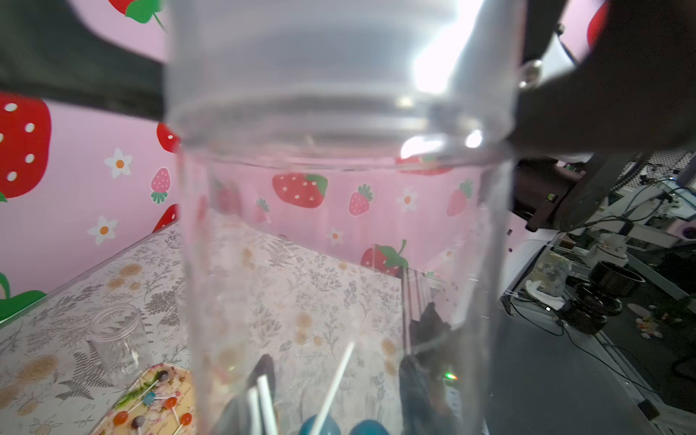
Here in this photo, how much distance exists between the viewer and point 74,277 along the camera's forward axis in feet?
1.650

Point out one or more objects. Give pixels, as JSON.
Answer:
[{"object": "empty clear jar", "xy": [117, 343]}]

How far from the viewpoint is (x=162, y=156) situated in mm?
641

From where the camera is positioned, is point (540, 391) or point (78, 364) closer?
point (78, 364)

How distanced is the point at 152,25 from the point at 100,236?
45.8cm

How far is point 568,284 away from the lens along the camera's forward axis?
2.546 ft

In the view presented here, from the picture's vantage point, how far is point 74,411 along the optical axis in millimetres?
338

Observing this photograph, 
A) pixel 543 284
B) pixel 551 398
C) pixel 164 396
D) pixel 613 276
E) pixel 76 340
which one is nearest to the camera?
pixel 164 396

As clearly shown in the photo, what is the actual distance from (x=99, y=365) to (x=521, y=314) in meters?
0.937

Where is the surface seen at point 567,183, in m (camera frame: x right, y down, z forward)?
(0.267, -0.046, 0.284)

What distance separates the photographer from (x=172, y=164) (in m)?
0.674

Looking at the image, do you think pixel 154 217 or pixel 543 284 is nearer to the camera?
pixel 154 217

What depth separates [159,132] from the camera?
24.26 inches

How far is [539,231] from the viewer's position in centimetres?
31.0

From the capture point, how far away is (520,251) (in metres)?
0.330

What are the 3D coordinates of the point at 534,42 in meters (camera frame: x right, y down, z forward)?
(0.064, -0.056, 0.079)

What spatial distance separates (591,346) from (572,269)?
0.308m

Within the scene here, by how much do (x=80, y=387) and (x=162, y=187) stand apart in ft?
1.476
